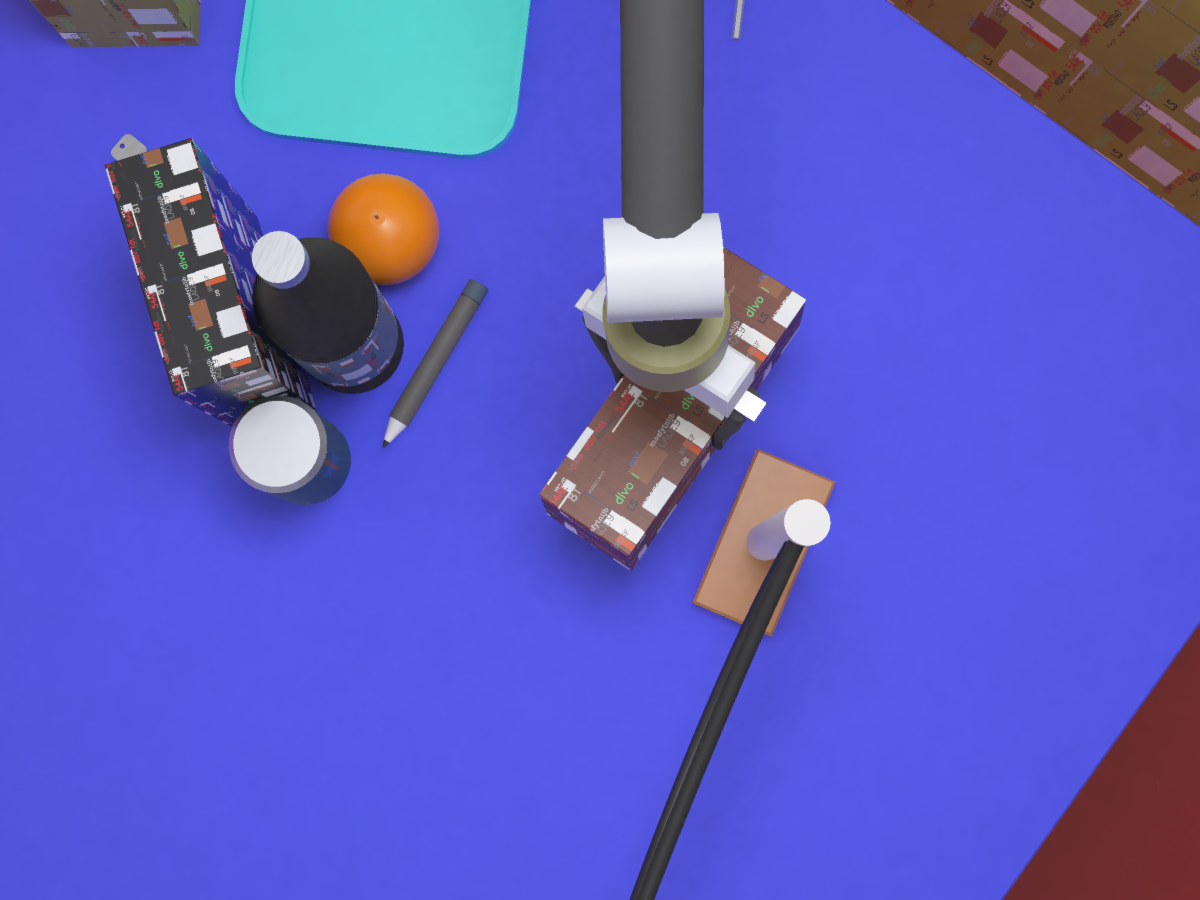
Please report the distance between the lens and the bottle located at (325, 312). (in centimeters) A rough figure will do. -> 104 cm.
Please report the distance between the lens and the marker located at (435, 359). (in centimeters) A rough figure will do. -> 124 cm.
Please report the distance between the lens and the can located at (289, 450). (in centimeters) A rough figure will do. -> 113 cm.
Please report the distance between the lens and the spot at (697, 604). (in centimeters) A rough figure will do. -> 123 cm.
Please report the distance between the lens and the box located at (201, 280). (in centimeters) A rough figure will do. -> 105 cm.
